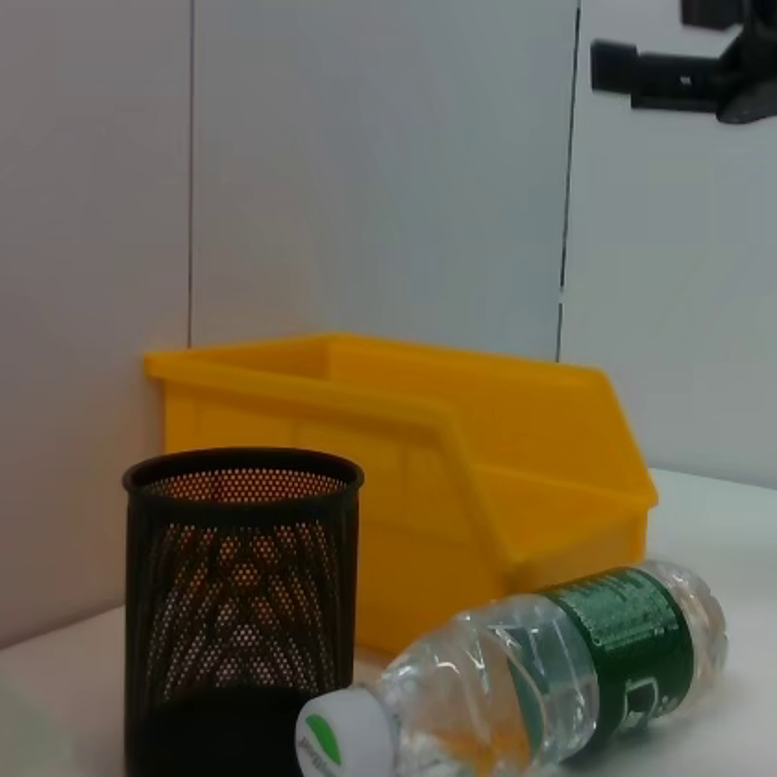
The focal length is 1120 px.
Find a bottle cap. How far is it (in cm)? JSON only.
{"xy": [341, 731], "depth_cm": 35.2}
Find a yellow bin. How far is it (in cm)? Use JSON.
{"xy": [511, 485], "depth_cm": 58.8}
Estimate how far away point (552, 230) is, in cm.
88.6
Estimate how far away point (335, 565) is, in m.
0.387
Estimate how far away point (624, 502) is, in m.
0.549
